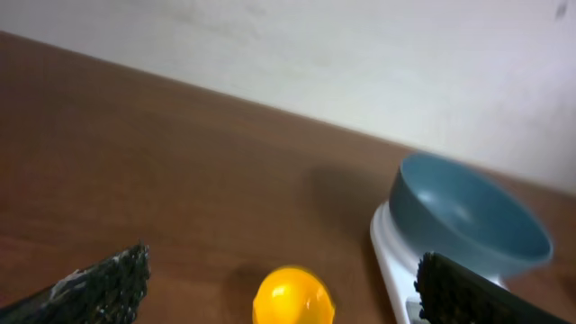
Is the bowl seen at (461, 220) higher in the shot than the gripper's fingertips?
Yes.

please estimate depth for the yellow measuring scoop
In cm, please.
25.1 centimeters, roughly.

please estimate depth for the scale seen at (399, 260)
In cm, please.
32.2 centimeters, roughly.

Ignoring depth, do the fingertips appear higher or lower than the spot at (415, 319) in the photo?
The fingertips are higher in the photo.

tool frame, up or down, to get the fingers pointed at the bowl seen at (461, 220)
In the gripper's frame, pointing straight at the bowl seen at (461, 220) requires the gripper to move down.

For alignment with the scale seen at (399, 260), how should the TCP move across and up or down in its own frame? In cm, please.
Move 12.3 centimeters to the right and 16.7 centimeters down.

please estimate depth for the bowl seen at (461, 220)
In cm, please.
39.3 centimeters, roughly.

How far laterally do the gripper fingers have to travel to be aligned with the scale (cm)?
Close to 12.3 centimeters to the right.

